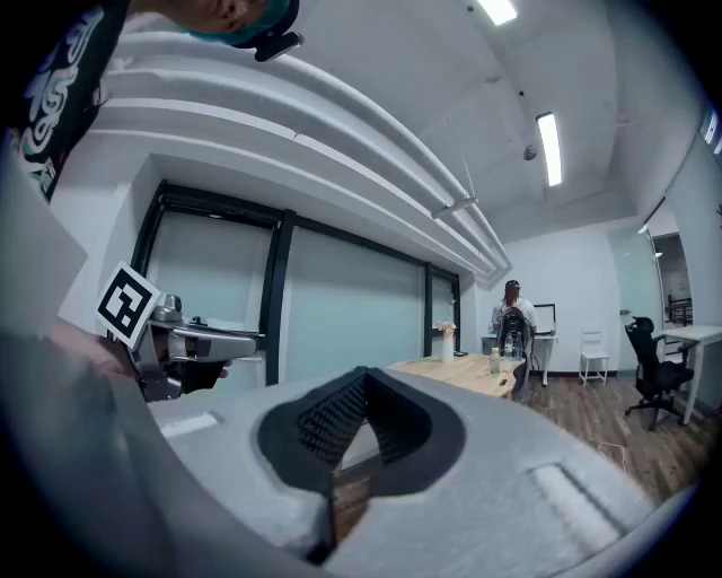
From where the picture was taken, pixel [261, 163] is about 77.8cm away.
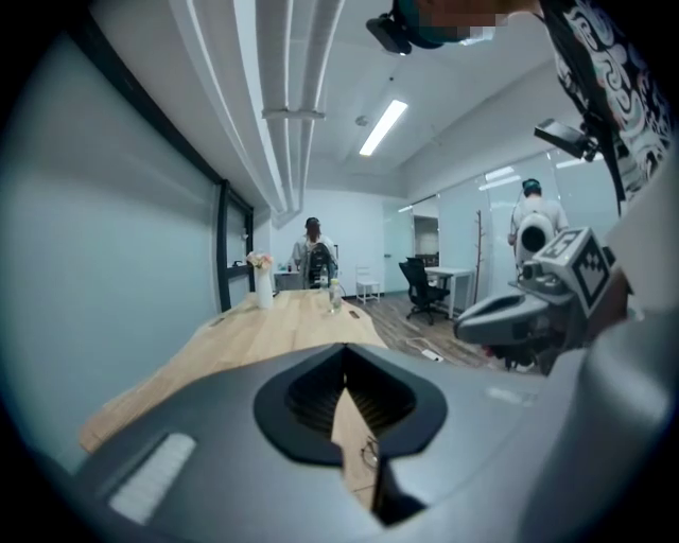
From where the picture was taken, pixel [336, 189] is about 357.8cm away.
